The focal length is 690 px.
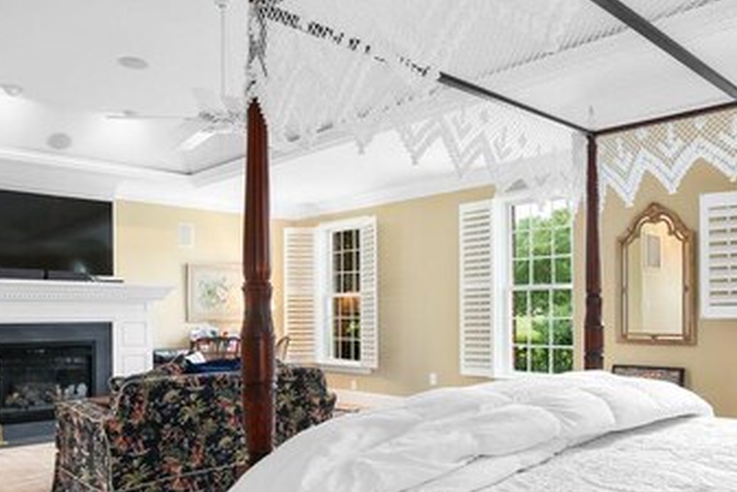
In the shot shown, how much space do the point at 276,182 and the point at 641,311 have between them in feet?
12.7

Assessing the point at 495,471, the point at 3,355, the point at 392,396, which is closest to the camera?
the point at 495,471

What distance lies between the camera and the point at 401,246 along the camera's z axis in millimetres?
7646

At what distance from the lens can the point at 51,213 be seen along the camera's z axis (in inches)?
269

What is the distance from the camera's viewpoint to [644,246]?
17.1 ft

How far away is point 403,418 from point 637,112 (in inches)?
88.0

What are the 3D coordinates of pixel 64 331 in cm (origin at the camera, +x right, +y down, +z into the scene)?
(-289, 83, 659)

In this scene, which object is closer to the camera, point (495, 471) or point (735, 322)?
point (495, 471)

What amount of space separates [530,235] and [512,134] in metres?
3.54

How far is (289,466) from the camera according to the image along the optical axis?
164cm

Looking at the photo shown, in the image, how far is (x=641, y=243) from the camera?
523 cm

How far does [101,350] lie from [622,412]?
5790 mm

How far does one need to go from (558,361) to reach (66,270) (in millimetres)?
4787

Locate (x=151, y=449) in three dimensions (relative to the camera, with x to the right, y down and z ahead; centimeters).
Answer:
(-113, 107, 354)

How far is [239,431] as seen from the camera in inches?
150

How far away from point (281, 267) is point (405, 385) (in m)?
2.35

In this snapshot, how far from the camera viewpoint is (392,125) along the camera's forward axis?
2359 millimetres

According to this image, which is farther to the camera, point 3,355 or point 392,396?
point 392,396

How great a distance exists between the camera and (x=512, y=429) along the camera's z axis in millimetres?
1747

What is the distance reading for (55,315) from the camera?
21.5ft

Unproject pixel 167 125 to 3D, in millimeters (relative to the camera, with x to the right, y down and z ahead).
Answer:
(-1855, -1089, 6560)

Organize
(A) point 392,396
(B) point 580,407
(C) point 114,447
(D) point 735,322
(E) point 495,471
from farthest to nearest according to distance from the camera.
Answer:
1. (A) point 392,396
2. (D) point 735,322
3. (C) point 114,447
4. (B) point 580,407
5. (E) point 495,471

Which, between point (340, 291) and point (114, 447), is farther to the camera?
point (340, 291)
